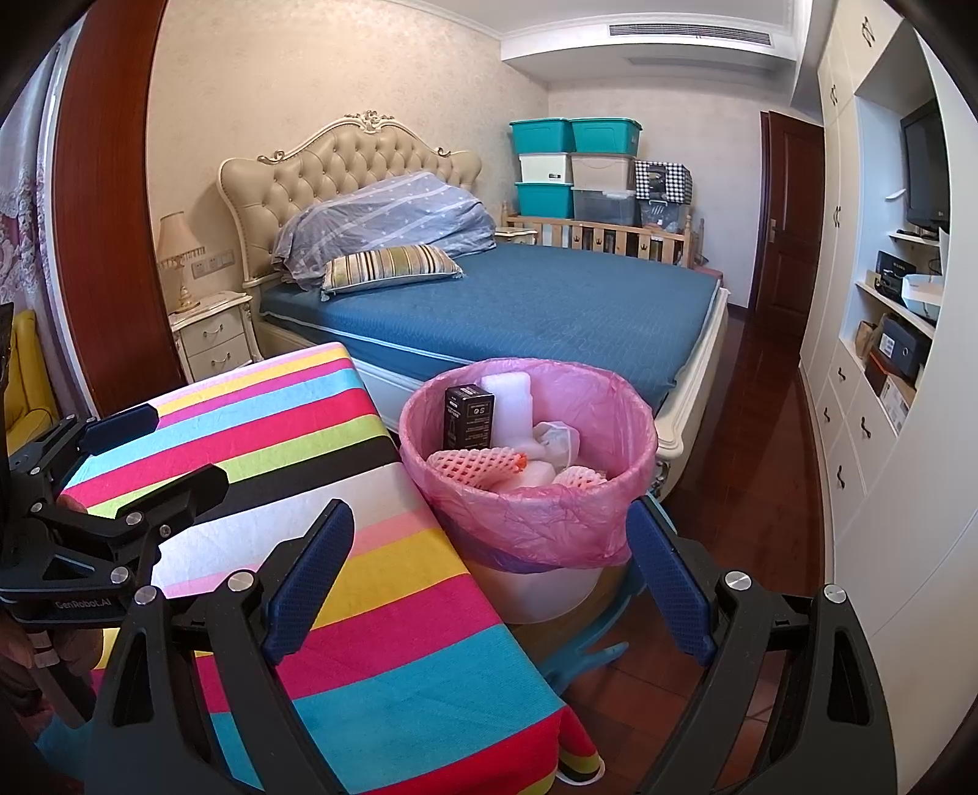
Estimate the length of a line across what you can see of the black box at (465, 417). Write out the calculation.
Real span ≈ 5.3 cm
Opposite edges: (443, 416), (492, 420)
Span in pixels = √((492 − 443)² + (420 − 416)²) = 49 px
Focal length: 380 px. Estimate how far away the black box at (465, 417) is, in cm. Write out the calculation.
Depth = focal length × real span / span in pixels = 380 × 5.3 / 49 = 41.1 cm
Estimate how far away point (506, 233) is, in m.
3.012
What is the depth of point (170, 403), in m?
0.419
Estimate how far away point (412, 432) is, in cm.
33.6
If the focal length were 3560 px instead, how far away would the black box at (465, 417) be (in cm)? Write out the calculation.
Depth = focal length × real span / span in pixels = 3560 × 5.3 / 49 = 385.1 cm
